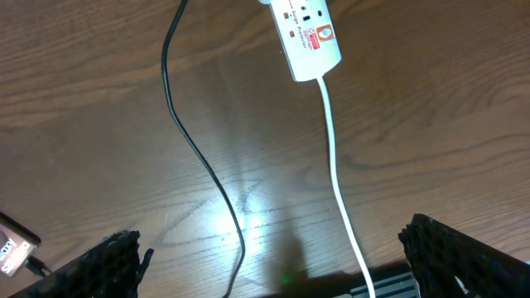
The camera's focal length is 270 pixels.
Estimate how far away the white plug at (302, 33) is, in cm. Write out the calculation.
Real span ≈ 6.6 cm
Edge pixels: (282, 42), (330, 21)
Span in pixels = √((330 − 282)² + (42 − 21)²) = 52 px
Distance from the camera = focal length × real span ÷ span in pixels = 270 × 6.6 ÷ 52 = 34.3 cm
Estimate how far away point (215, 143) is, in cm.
38.0
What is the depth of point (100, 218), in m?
0.400
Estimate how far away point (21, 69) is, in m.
0.352
